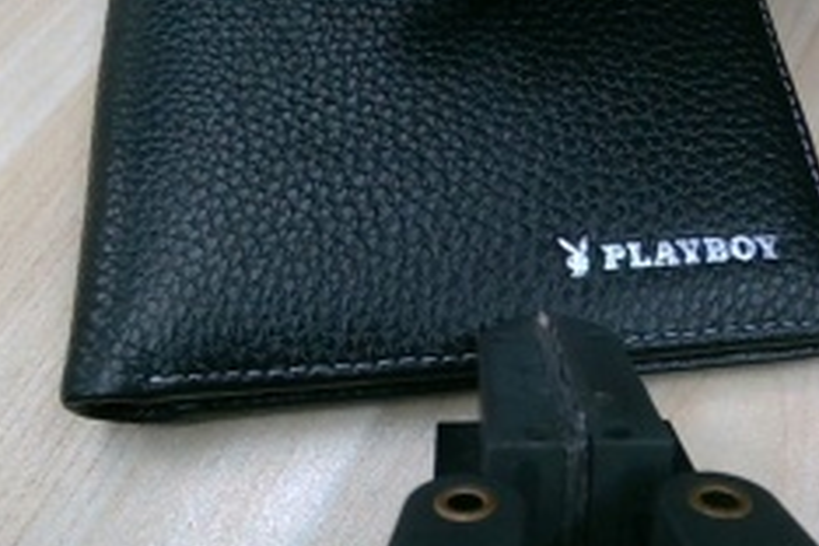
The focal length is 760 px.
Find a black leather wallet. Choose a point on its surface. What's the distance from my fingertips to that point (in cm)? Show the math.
Where the fingertips would meet: pixel (547, 376), depth ≈ 11.4 cm
Black leather wallet: pixel (407, 159), depth ≈ 11.8 cm
Forward = object depth - fingertip depth = 11.8 - 11.4 = 0.4 cm
Right of the fingertips ≈ -2.1 cm
Down from the fingertips ≈ -3.3 cm
Distance = sqrt(forward^2 + right^2 + down^2) = sqrt(0.4^2 + (-2.1)^2 + (-3.3)^2) = 3.9 cm
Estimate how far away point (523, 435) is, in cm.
7.2
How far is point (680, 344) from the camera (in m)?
0.110
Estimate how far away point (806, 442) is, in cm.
11.3
